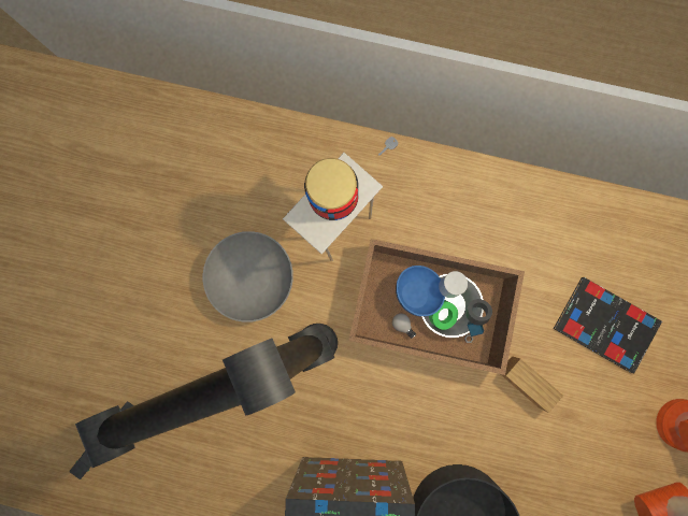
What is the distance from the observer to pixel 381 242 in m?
1.148

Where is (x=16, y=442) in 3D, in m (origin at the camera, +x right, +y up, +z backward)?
(-0.685, -0.386, -1.248)

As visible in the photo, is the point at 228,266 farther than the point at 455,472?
Yes

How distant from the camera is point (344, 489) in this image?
39.67 inches

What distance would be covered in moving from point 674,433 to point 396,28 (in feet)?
5.019

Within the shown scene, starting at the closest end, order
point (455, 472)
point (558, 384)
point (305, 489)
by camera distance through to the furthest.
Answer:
point (305, 489) < point (455, 472) < point (558, 384)

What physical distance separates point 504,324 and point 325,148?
0.525 meters

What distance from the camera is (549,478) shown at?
1213 millimetres

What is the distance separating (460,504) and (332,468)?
0.927 feet

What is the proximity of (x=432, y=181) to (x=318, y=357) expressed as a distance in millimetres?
484

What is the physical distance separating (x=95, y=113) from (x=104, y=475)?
776mm

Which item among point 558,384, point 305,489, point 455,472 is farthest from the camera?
point 558,384

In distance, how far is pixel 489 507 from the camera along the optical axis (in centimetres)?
120.7

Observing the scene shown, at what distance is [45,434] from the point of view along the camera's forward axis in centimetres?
124.8

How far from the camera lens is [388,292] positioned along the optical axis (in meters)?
1.255

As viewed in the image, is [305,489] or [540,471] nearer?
[305,489]

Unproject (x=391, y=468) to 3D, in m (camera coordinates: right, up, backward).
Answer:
(0.093, -0.410, -1.162)

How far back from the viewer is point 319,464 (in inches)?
45.98

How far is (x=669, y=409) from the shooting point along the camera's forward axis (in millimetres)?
1190

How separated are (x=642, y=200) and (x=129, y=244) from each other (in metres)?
1.098

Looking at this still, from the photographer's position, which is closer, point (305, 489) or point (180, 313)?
point (305, 489)

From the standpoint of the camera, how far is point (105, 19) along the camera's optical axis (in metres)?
1.413

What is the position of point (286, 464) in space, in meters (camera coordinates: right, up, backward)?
(-0.119, -0.427, -1.229)
